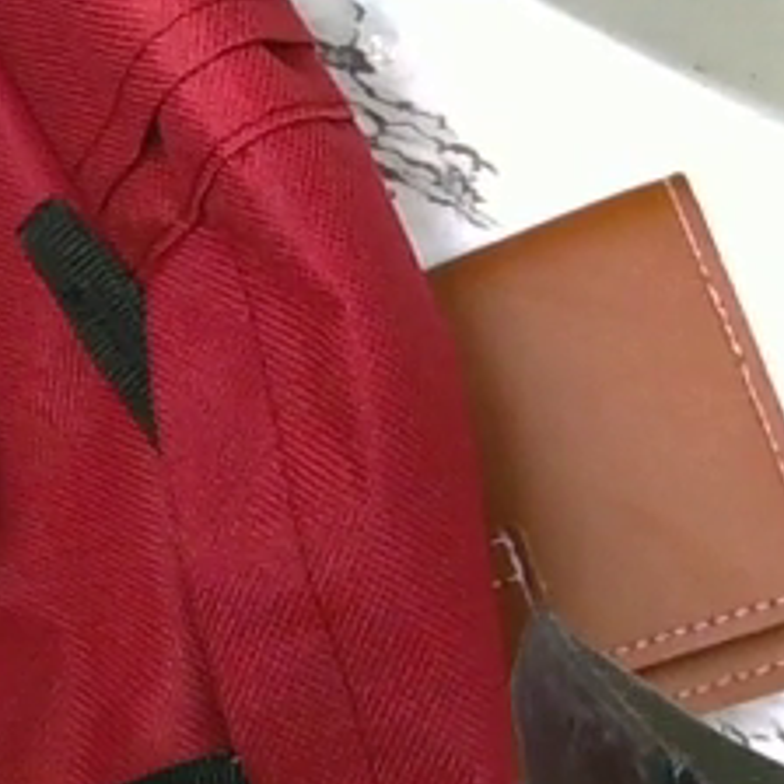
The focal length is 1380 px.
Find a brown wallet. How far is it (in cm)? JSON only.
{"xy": [652, 446], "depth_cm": 20.5}
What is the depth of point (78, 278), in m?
0.20
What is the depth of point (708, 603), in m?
0.20
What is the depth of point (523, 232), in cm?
21.9
